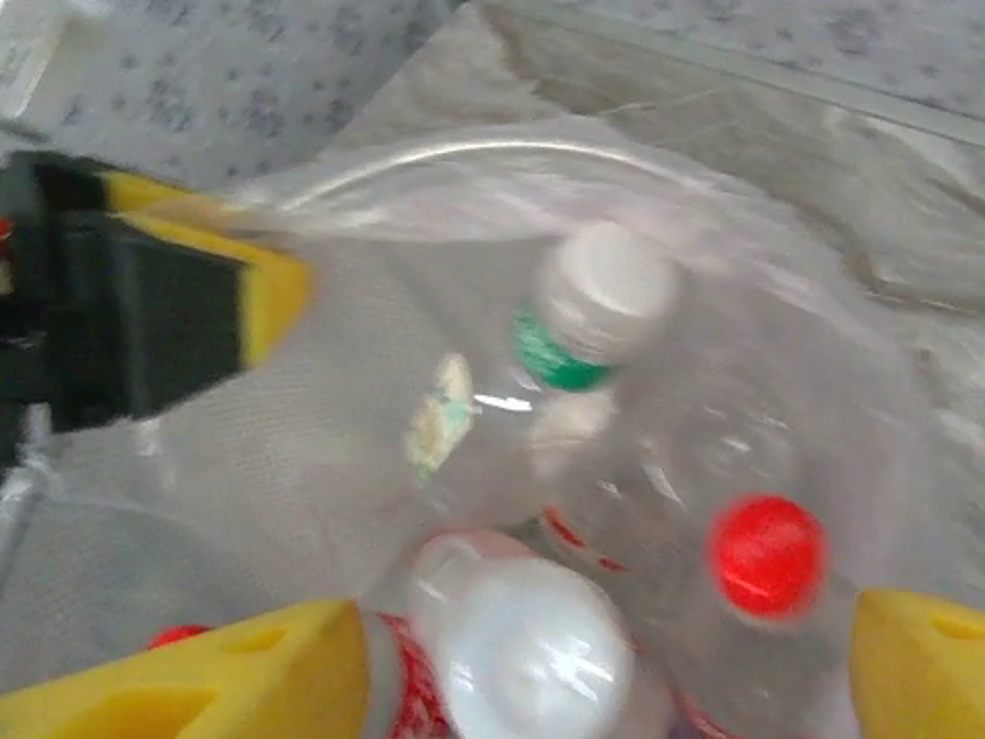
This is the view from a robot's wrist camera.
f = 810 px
left shift needed to align gripper with the red-capped bottle near <768, 555>? (yes/no)
Answer: no
Tell me the along-axis distance from the gripper's tips to the red-capped bottle near <768, 555>. A rough figure will do.
Answer: about 4 inches
